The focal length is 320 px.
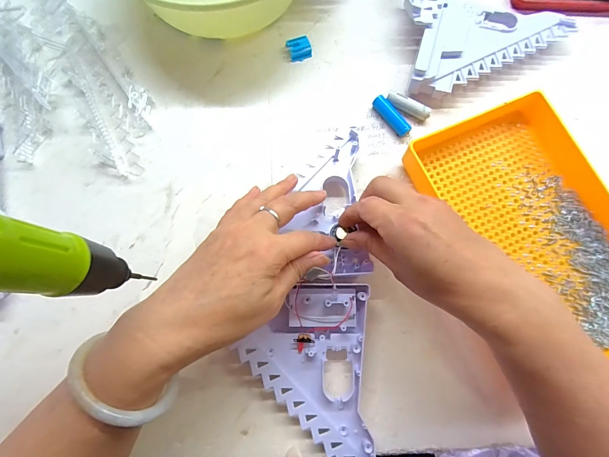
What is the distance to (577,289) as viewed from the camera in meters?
0.30

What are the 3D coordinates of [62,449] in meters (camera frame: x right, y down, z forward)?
(-0.145, 0.132, 0.193)

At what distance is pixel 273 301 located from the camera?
227 mm

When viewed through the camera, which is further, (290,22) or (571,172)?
(290,22)

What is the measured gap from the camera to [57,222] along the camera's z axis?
1.038 feet

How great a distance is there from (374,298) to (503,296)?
0.12 m

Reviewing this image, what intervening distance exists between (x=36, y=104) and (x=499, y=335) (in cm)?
45.2

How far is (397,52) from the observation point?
36.8 cm

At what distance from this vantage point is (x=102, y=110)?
334 mm

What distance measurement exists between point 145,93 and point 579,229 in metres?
0.46

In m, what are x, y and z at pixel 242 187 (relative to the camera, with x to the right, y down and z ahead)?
(-0.063, -0.042, 0.331)

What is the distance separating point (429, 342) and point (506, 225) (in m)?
0.14

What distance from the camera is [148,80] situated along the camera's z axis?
351 mm

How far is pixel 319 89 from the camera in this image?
358mm

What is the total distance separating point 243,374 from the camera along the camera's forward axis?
0.956 ft

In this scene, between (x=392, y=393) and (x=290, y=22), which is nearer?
(x=392, y=393)

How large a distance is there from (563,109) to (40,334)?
0.58 metres

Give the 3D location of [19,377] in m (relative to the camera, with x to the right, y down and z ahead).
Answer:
(-0.256, 0.134, 0.291)

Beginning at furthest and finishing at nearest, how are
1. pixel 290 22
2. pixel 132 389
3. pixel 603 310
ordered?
pixel 290 22, pixel 603 310, pixel 132 389

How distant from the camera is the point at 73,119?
0.34 m

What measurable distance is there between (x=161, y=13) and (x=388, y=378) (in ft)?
1.46

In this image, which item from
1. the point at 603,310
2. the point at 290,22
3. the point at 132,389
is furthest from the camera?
the point at 290,22
